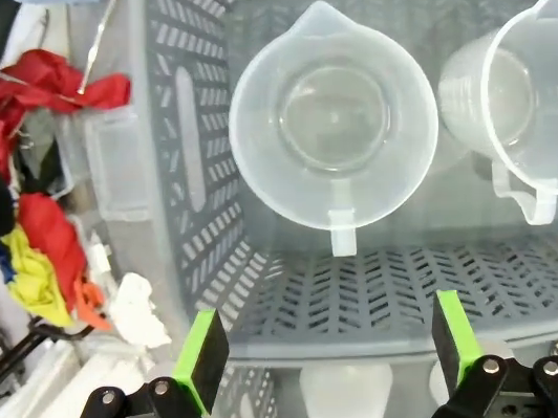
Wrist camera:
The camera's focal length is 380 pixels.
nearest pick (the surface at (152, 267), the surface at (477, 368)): The surface at (477, 368)
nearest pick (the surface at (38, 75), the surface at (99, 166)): The surface at (38, 75)
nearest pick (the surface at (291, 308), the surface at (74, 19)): The surface at (291, 308)
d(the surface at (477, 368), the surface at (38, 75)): 138 cm
